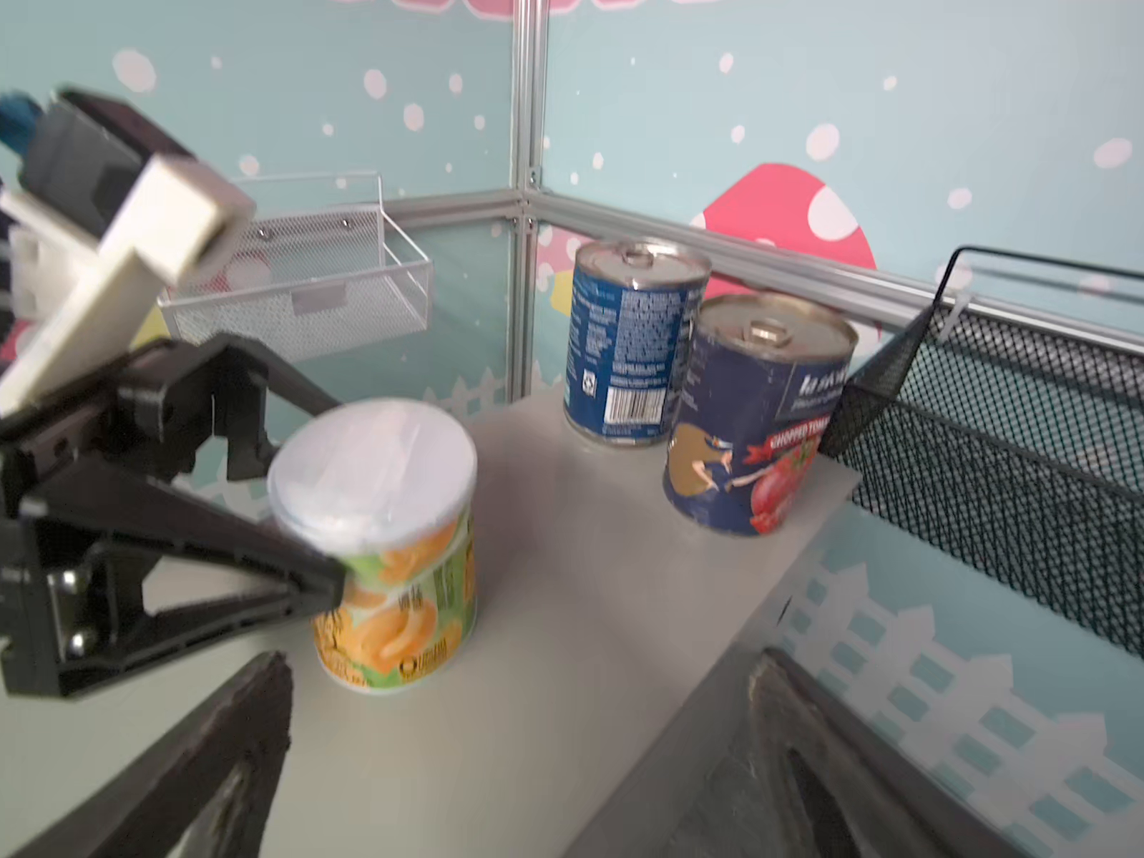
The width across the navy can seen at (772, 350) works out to 7.1 cm.
